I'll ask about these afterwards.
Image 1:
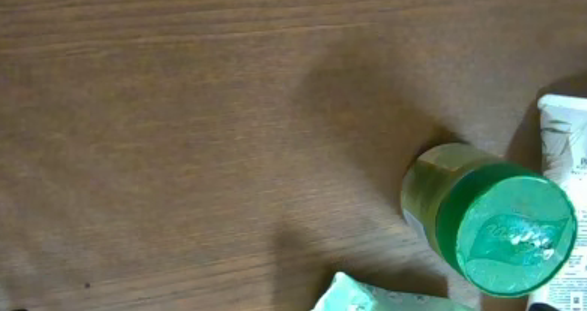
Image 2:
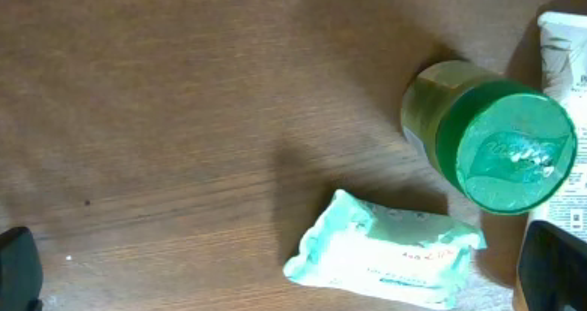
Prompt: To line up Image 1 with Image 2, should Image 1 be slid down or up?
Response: up

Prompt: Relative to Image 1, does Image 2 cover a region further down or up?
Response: down

